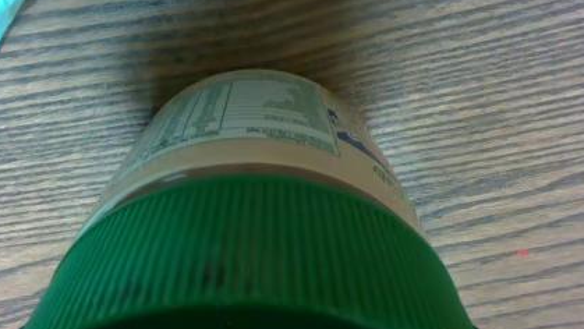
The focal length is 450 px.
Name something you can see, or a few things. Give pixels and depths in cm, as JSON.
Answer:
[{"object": "green-lidded jar", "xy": [248, 141], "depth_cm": 7.4}, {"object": "ribbed lid", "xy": [248, 280], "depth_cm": 5.0}]

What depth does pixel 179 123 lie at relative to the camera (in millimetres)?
90

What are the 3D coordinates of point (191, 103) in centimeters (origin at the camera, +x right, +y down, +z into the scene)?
(-2.3, -1.4, 10.2)

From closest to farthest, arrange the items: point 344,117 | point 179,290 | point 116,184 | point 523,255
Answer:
point 179,290 < point 116,184 < point 344,117 < point 523,255

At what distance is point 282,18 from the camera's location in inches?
4.53

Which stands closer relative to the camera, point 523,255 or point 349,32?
point 349,32

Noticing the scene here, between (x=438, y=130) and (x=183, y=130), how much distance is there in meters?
0.081

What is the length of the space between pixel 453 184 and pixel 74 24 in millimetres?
119

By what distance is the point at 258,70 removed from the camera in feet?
0.394

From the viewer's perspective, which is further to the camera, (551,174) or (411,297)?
(551,174)

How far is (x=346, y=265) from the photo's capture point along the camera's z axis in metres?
0.055

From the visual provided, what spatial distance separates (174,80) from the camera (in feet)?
0.397

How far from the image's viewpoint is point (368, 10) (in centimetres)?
11.5

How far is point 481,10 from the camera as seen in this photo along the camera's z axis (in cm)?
11.8

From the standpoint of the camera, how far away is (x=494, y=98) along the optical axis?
0.427 ft

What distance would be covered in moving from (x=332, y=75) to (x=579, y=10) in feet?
0.211

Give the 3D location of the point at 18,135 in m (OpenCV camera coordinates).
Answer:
(-0.080, -0.008, 0.126)

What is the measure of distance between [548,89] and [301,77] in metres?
0.069
